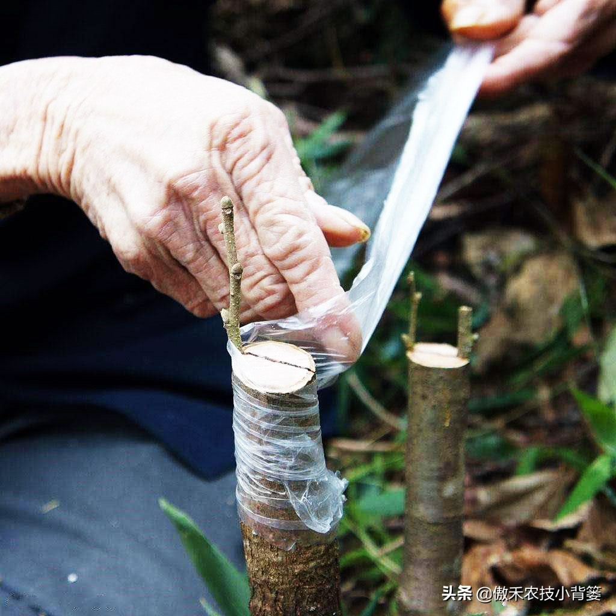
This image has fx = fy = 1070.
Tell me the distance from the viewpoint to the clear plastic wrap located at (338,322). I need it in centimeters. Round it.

About 36 centimeters

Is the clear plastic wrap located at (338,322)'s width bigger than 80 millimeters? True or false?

False

